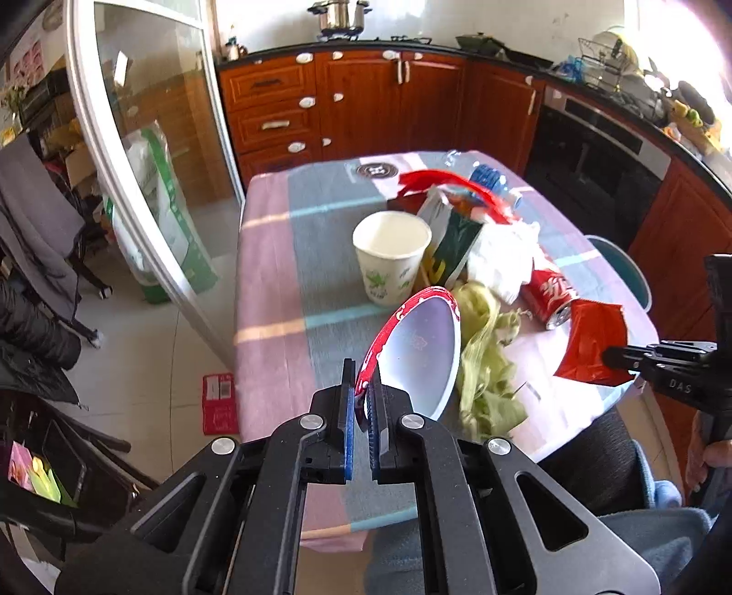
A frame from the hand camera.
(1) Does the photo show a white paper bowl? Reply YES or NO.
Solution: YES
